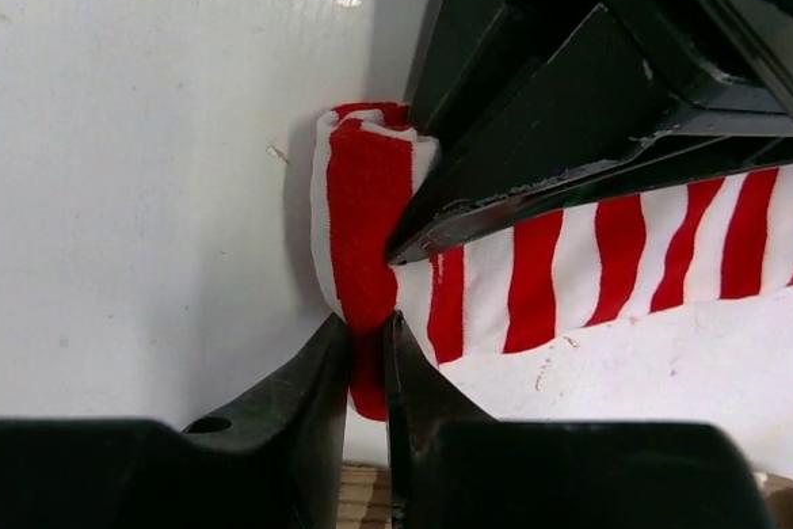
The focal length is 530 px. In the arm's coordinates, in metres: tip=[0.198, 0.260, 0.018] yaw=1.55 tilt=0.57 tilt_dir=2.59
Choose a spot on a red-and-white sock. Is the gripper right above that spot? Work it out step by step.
Red-and-white sock: pixel (578, 267)
Where the gripper would land: (366, 325)
Error right in the image: about 0.069 m
Error up in the image: about 0.008 m
Image right, in the arm's axes = (cos(yaw), sin(yaw)) = (cos(1.55), sin(1.55)) = (0.021, 1.000)
Image up, in the arm's axes = (-sin(yaw), cos(yaw)) = (-1.000, 0.021)
Move = error right * image right + error up * image up = 0.069 * (0.021, 1.000) + 0.008 * (-1.000, 0.021) = (-0.007, 0.069) m
New position = tip + move = (0.198, 0.260) + (-0.007, 0.069) = (0.191, 0.329) m
Distance to move = sqrt((-0.007)^2 + 0.069^2) = 0.069 m
Lined up (within 0.02 m)? 0.069 >= 0.02, so no
